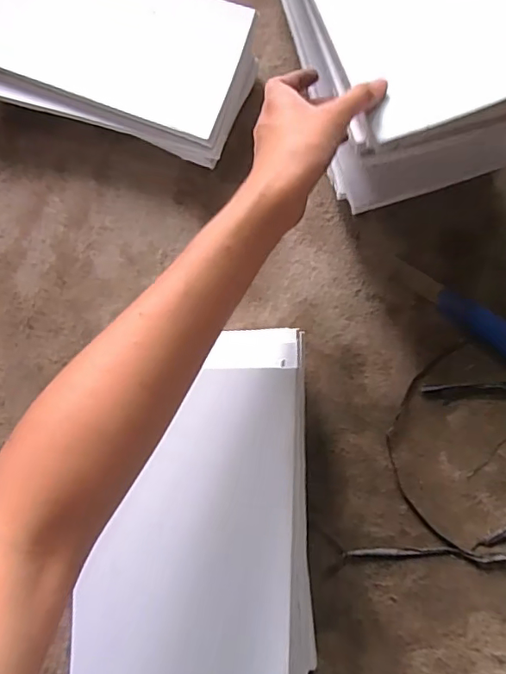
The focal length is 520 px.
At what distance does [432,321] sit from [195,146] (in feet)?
0.848

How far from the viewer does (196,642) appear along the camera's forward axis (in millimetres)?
360

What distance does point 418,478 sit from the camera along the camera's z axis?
45.0 cm

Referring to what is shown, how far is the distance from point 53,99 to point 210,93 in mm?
148

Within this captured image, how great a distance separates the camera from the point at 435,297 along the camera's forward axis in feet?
1.478

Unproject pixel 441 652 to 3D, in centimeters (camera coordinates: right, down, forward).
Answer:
(15.8, 26.5, 44.3)

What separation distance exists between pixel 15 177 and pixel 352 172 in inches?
13.04

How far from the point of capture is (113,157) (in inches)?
19.24

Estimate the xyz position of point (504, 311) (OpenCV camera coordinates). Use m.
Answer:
(0.214, -0.022, 0.447)

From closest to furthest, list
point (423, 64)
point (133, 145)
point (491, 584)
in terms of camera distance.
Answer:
point (423, 64) < point (491, 584) < point (133, 145)

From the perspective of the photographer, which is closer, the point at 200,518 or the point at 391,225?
the point at 200,518

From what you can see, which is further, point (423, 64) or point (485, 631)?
point (485, 631)

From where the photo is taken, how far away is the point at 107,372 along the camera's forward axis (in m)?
0.236

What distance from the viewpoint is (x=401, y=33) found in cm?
35.2

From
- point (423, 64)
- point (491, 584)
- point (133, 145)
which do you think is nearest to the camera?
point (423, 64)

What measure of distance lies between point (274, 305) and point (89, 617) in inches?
11.19

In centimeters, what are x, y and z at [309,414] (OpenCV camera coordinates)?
(5.0, 6.8, 46.0)

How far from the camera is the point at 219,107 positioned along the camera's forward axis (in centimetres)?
43.9

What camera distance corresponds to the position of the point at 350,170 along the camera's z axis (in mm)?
409

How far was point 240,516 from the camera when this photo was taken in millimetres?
361

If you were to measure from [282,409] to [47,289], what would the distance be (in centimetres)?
28.1

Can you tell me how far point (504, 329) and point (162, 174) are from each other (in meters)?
0.337
